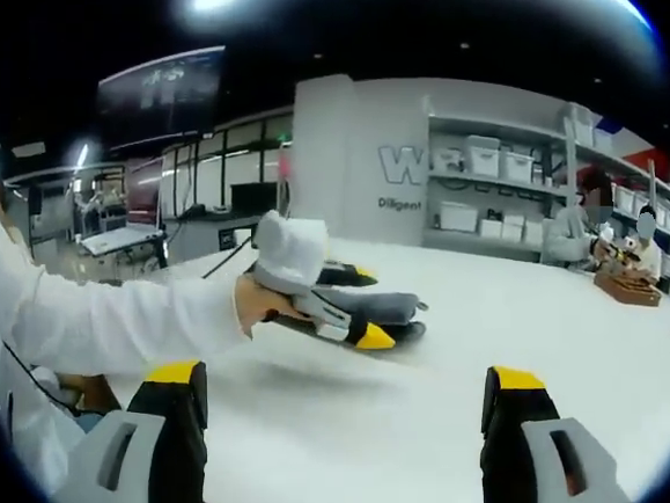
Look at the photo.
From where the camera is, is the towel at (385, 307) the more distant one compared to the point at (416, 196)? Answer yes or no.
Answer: No.
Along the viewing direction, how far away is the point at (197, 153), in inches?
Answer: 170.9in.
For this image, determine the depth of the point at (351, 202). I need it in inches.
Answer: 116.2in.
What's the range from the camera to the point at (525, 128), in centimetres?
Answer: 151.3cm.
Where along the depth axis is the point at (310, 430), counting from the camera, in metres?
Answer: 0.207m.
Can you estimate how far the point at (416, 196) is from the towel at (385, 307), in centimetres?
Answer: 257.4cm.
